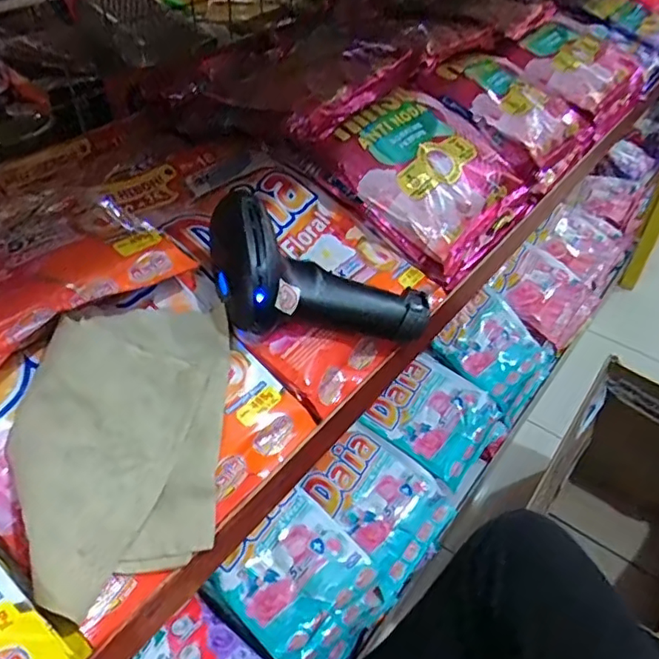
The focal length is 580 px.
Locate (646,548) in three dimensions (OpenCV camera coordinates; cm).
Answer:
(68.2, 47.0, 123.5)

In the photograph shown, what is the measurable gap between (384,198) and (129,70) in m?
0.471

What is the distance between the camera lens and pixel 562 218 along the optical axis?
1078 millimetres

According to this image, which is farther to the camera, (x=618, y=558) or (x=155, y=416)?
(x=618, y=558)

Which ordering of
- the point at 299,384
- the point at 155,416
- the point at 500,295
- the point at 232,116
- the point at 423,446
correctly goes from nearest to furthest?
the point at 155,416 < the point at 299,384 < the point at 232,116 < the point at 423,446 < the point at 500,295

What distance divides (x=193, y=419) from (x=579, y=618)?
482mm

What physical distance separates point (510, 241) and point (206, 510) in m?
0.446

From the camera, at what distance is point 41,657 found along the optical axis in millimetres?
257

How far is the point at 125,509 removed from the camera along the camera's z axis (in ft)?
1.035

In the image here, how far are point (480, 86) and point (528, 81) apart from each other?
0.091m

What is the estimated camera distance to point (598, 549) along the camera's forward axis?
1214mm

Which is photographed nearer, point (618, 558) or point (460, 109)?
point (460, 109)

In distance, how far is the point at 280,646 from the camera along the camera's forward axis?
1.870ft

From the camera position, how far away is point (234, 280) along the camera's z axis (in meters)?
0.383

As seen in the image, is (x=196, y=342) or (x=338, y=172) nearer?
(x=196, y=342)

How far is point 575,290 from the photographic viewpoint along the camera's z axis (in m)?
1.011

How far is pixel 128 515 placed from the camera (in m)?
0.314

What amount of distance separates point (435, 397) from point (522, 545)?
9.97 inches

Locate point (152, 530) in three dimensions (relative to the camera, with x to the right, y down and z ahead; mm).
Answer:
(-101, 114, 326)

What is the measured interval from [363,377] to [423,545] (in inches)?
15.09

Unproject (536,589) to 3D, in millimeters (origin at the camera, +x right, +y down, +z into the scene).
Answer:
(221, 278, 614)

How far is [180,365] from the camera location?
1.211ft

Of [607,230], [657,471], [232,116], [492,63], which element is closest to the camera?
[232,116]
